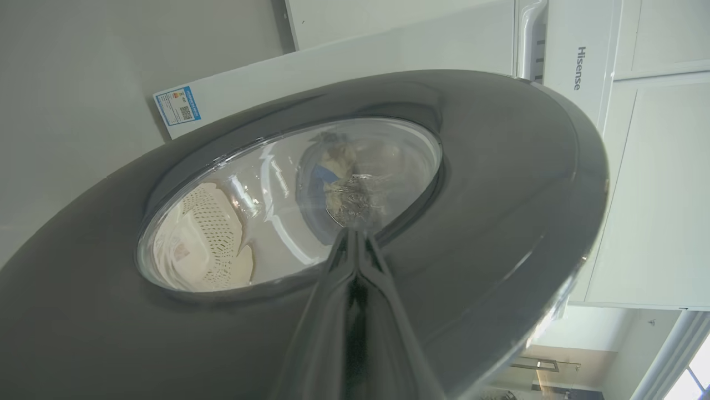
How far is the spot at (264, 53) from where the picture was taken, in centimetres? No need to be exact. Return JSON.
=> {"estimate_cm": 96}
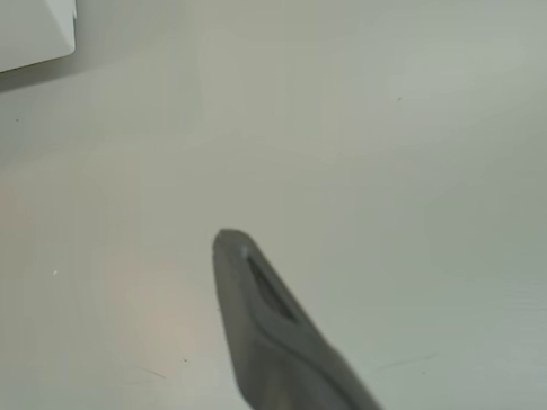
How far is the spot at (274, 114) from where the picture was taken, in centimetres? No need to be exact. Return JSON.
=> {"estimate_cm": 48}
